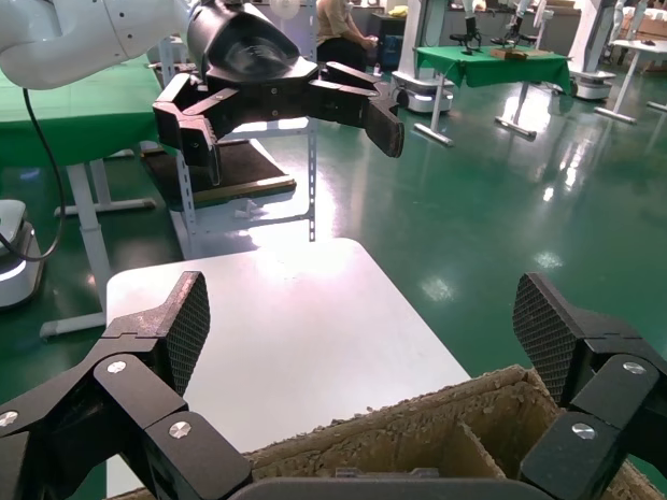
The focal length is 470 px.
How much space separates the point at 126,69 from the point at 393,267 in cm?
144.0

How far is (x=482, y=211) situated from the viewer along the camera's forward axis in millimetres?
2917

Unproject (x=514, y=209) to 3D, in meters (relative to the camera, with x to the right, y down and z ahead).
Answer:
(1.151, -0.259, 2.982)

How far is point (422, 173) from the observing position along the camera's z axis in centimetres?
337.8

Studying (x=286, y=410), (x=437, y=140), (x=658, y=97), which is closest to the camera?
(x=286, y=410)

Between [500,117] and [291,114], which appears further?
[500,117]

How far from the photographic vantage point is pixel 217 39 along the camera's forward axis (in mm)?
338

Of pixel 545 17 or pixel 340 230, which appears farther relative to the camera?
pixel 545 17

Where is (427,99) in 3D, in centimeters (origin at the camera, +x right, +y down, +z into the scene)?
(88.9, -142.3, 445.1)

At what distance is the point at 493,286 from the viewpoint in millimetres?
2244

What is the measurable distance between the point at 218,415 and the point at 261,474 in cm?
38.4

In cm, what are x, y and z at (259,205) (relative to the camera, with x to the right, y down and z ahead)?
(-29.7, -17.7, 189.2)

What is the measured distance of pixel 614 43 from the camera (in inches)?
209.48

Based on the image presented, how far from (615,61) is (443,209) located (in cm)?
479.7

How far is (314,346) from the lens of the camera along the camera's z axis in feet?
2.811

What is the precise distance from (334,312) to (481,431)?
19.85 inches

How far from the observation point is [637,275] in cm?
241.4

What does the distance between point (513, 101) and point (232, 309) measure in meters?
5.091

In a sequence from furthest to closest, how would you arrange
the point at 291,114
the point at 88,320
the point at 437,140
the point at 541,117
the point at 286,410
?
the point at 541,117 → the point at 437,140 → the point at 88,320 → the point at 286,410 → the point at 291,114

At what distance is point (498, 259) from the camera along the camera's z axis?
8.067ft

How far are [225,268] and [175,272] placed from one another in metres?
0.107

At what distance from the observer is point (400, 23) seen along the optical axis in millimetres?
5820

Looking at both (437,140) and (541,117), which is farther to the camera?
(541,117)
